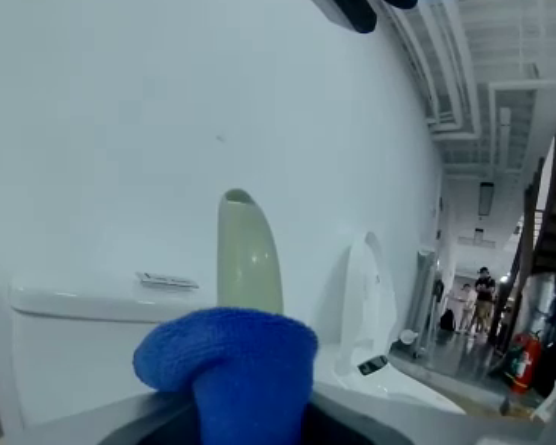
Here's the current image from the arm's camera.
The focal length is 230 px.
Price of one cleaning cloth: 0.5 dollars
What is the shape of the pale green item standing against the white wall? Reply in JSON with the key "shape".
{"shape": "tall with a rounded top"}
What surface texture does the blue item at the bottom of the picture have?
Fuzzy, towel-like fabric
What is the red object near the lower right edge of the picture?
A fire extinguisher
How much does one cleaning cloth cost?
One cleaning cloth costs 0.5 dollars.
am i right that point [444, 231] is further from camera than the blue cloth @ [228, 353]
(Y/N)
Y
